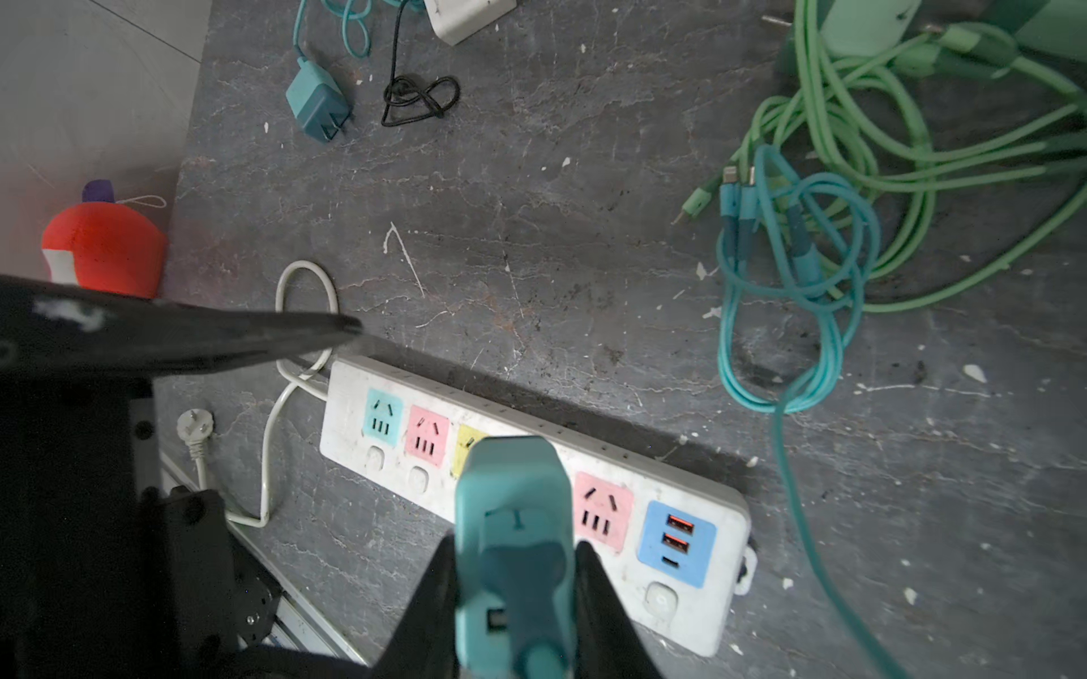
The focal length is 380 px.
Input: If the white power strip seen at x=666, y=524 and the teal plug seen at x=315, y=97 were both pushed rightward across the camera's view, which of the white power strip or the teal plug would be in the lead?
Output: The white power strip
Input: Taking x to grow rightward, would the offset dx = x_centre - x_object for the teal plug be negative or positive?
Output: Positive
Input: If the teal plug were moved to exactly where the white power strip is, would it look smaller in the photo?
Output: No
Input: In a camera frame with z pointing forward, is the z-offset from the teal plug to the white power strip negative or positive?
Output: Negative
